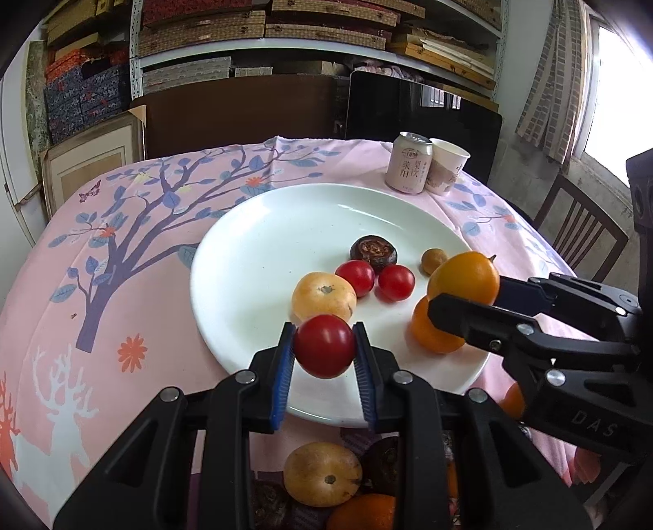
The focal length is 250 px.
How far back from the lens is the pale yellow fruit located at 323,295?
(1) 32 centimetres
(2) 16 centimetres
-> 2
what is distance of the pink drink can located at 409,167 to the camera
(1) 106 centimetres
(2) 34 centimetres
(3) 60 centimetres
-> 2
From the camera, how far is the kumquat located at 466,278?
(1) 6 centimetres
(2) 12 centimetres
(3) 24 centimetres
-> 2
The dark brown fruit located at 373,253 — depth?
(1) 21 centimetres
(2) 7 centimetres
(3) 12 centimetres
(4) 4 centimetres
-> 1
Using depth, how far is the dark brown fruit located at 373,253 from the white plate located at 265,244?
(1) 10 centimetres
(2) 19 centimetres
-> 1
If you stretched a string from the pale yellow fruit located at 323,295 straight to the red cherry tomato located at 325,346, how long would it be?
(1) 13 centimetres
(2) 27 centimetres
(3) 58 centimetres
(4) 6 centimetres
-> 4
How far is the white plate located at 265,244 from me, looking through this camera?
(1) 15 centimetres
(2) 23 centimetres
-> 2
